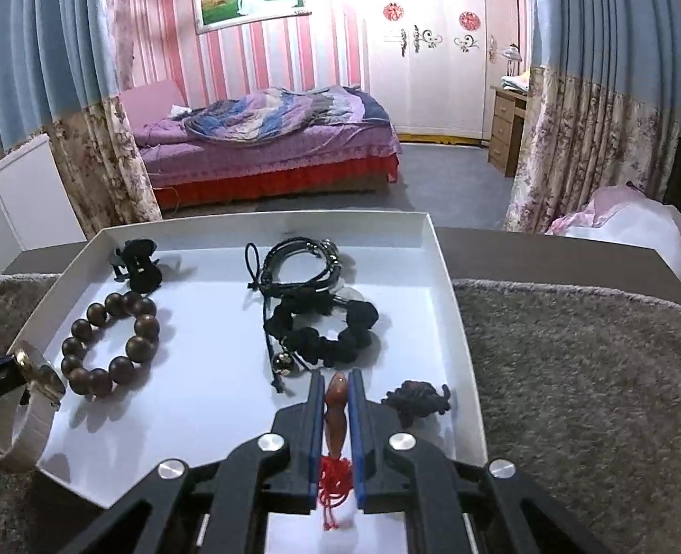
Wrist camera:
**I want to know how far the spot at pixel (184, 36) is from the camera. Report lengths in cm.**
278.3

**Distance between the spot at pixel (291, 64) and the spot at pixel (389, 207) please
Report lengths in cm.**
247.0

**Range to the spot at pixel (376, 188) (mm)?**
2070

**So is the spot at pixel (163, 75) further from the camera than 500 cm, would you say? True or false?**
False.

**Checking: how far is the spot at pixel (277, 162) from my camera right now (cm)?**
191.2

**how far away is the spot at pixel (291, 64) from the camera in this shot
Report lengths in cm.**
313.3

